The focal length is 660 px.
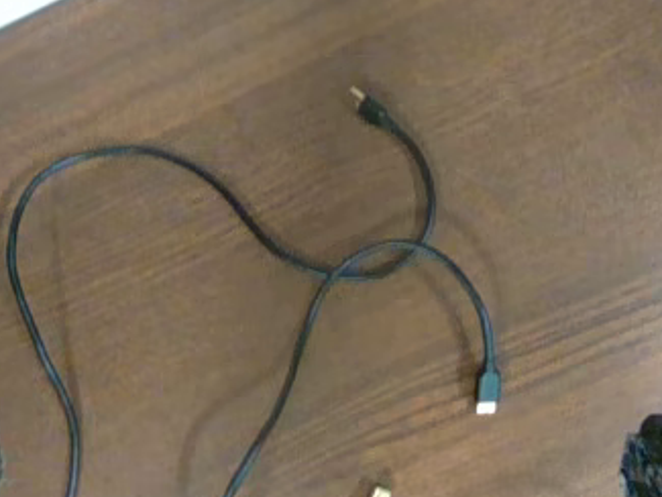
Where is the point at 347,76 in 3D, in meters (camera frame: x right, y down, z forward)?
(0.012, -0.127, 0.482)

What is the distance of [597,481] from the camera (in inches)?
16.33

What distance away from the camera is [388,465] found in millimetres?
432

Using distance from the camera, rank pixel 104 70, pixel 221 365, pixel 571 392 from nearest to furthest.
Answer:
pixel 571 392 < pixel 221 365 < pixel 104 70

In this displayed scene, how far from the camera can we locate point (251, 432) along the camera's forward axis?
447 mm

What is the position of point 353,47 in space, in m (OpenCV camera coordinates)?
(0.017, -0.150, 0.486)

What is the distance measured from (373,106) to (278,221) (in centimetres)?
10.6

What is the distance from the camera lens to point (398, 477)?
43.0 centimetres

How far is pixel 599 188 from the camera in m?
0.445

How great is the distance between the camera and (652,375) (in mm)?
421

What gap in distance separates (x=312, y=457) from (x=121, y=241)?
204 millimetres

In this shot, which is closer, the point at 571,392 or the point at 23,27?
the point at 571,392

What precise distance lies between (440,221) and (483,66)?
0.389ft

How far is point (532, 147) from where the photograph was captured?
17.94 inches

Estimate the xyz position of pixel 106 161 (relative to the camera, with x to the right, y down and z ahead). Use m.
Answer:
(-0.169, -0.066, 0.495)

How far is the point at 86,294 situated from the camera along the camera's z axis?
1.570 ft

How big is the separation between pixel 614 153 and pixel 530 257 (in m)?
0.093

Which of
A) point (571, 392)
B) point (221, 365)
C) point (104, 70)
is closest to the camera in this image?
point (571, 392)

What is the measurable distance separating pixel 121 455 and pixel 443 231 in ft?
0.875

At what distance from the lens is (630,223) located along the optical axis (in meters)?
0.438

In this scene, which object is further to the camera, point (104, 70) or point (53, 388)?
point (104, 70)

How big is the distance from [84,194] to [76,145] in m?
0.040

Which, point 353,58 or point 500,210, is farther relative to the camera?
point 353,58
